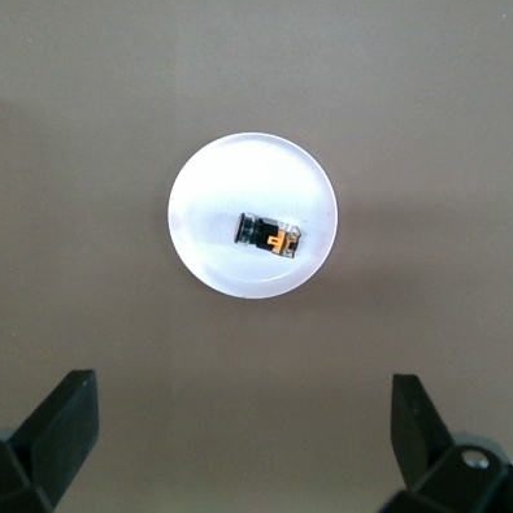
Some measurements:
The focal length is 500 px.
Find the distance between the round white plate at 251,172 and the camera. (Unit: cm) About 55.5 centimetres from the camera.
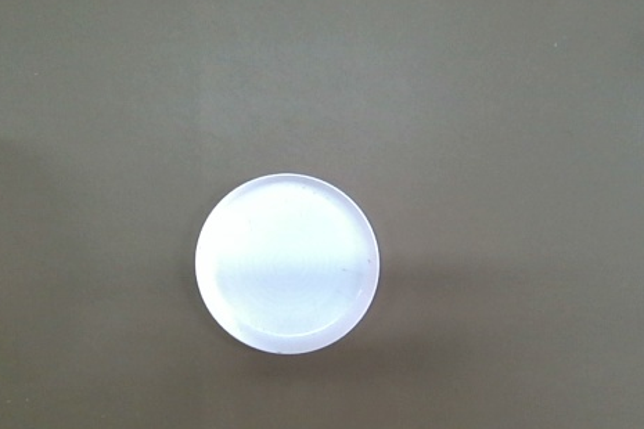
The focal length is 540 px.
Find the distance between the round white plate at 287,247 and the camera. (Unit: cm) About 55.4 centimetres from the camera.
